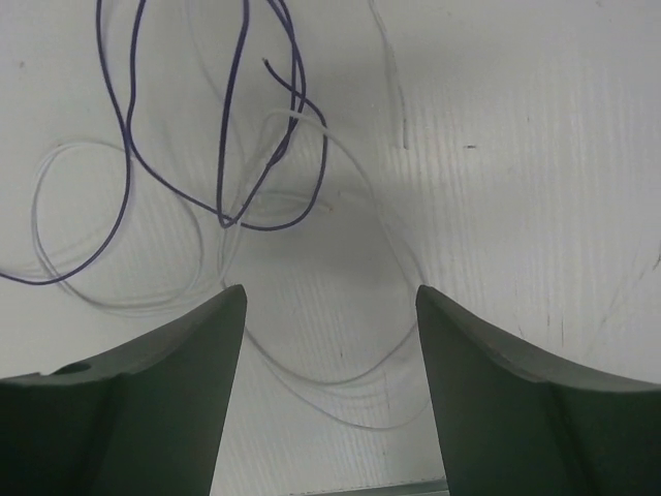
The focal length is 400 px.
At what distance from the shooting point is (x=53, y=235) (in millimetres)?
221

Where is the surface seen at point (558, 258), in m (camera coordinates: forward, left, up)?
(0.210, -0.114, -0.007)

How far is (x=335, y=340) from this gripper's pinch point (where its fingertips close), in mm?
82

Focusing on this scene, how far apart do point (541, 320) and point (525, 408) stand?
0.549 ft

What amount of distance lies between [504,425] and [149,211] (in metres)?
0.200

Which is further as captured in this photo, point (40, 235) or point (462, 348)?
point (40, 235)

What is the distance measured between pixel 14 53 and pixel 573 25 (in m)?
0.277

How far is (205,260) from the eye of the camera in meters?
0.219

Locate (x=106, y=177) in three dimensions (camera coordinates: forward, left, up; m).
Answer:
(0.214, 0.123, 0.037)

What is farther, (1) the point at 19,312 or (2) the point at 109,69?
(1) the point at 19,312

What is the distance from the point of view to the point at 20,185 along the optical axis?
0.711 ft

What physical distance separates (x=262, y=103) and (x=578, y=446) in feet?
0.630

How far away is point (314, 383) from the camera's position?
23.1cm

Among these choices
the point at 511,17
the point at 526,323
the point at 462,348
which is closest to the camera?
the point at 462,348

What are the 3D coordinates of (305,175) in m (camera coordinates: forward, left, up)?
(0.209, 0.017, 0.037)

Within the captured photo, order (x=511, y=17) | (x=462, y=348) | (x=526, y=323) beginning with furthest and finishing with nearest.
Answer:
(x=526, y=323), (x=511, y=17), (x=462, y=348)

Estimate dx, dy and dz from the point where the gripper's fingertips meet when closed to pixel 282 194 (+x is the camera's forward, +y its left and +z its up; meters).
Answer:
(0.062, 0.027, 0.045)

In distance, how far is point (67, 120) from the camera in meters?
0.210

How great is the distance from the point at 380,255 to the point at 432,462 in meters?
0.129

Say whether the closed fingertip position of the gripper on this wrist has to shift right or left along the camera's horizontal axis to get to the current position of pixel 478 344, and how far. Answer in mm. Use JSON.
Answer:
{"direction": "right", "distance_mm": 34}

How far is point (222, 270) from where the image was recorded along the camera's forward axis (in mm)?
220

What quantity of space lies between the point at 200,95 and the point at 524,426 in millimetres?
201

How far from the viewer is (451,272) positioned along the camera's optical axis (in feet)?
0.702

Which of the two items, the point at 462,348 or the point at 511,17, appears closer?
the point at 462,348

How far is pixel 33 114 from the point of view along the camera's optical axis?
0.210 m

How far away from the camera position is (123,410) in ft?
0.213

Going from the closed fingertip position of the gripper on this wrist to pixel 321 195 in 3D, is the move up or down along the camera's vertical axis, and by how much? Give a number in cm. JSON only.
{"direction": "up", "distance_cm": 4.4}
